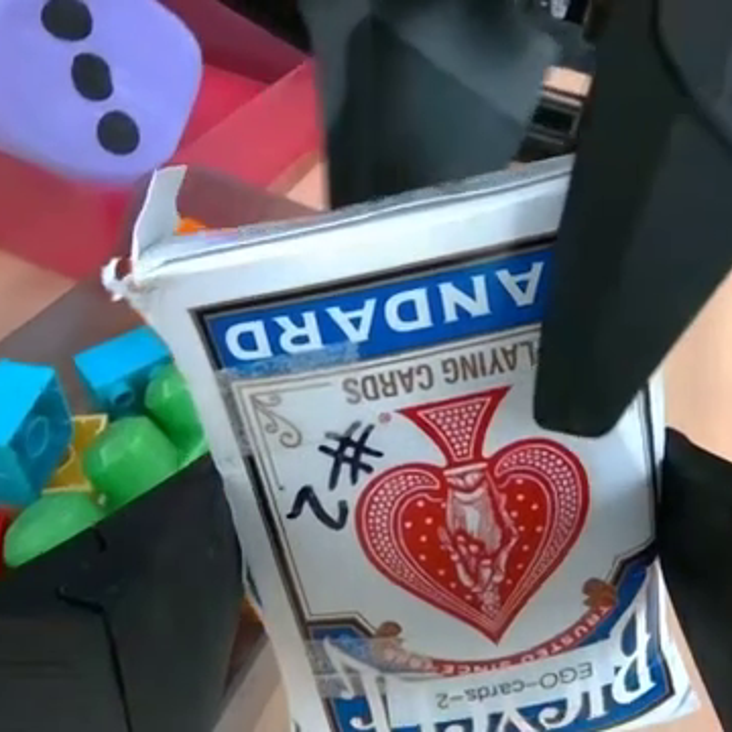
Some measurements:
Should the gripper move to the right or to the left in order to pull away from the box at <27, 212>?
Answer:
Right
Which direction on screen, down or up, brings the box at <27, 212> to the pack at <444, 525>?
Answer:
Down
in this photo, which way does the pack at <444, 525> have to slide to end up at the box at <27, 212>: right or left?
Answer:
Left
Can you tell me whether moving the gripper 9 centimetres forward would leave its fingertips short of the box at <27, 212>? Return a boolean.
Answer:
True
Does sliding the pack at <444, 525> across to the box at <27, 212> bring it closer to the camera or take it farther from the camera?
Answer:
Farther
